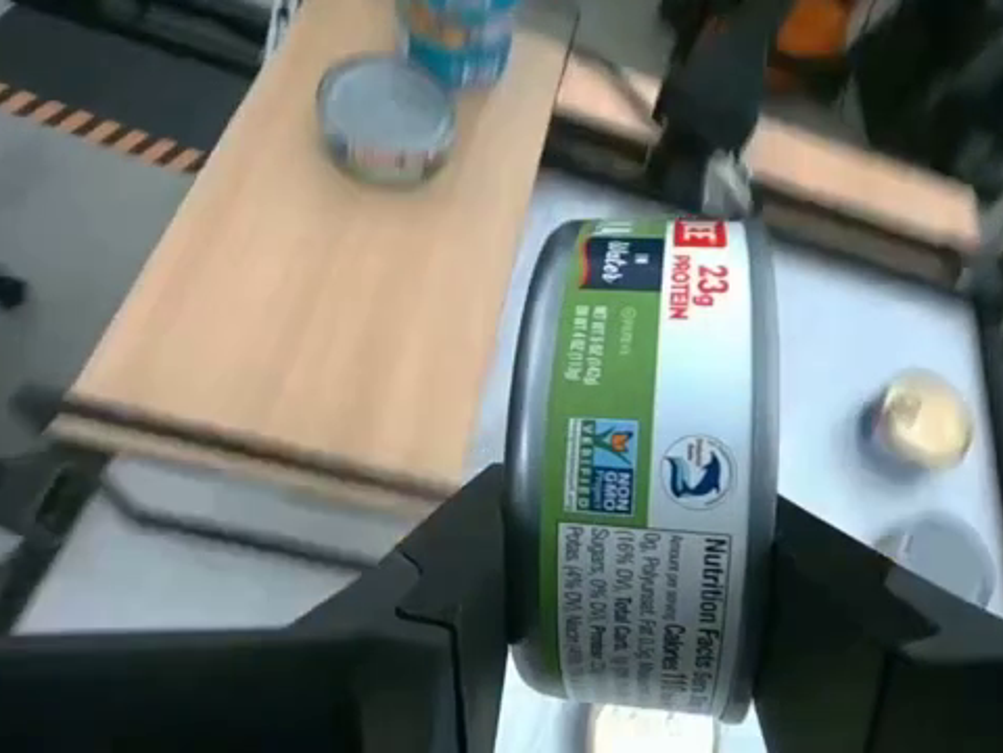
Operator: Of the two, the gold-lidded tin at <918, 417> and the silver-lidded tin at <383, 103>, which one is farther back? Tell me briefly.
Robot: That would be the gold-lidded tin.
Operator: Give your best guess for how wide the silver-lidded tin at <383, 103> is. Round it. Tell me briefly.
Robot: 8 cm wide.
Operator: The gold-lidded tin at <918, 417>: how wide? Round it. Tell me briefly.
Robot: Around 9 cm, I'd say.
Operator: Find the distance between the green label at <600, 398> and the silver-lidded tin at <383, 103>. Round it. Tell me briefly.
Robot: Estimated: 38 cm.
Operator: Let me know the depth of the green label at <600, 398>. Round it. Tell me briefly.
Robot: About 8 cm from the camera.
